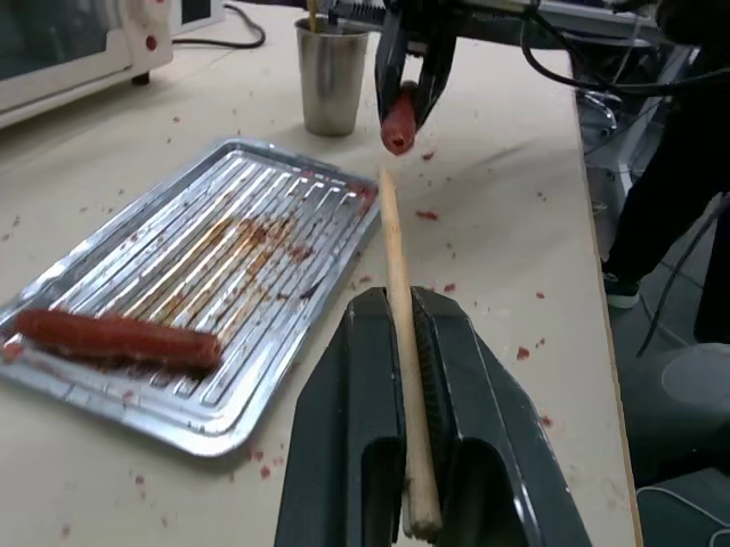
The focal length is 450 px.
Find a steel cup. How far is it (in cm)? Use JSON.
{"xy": [333, 58], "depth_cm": 35.5}
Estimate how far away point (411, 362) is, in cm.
7.7
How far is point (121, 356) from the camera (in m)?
0.203
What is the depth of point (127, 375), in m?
0.197
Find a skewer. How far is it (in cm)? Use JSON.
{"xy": [396, 262], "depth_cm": 10.2}
